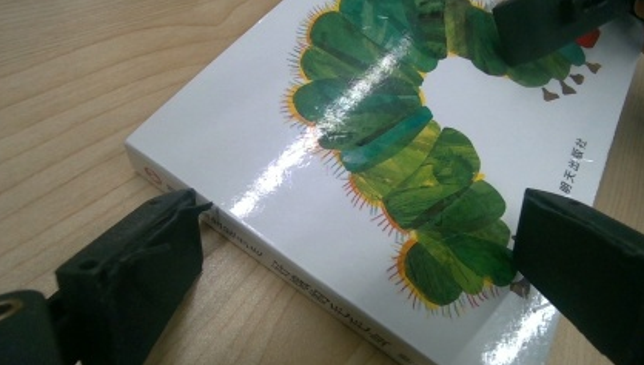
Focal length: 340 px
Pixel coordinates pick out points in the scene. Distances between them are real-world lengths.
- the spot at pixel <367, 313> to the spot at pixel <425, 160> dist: 2 inches
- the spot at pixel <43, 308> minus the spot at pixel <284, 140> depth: -2 inches
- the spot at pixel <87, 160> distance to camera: 4 inches
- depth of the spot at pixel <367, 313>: 3 inches
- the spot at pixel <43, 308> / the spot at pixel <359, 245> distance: 3 inches
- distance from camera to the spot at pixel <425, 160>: 4 inches
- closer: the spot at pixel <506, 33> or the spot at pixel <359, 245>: the spot at pixel <359, 245>
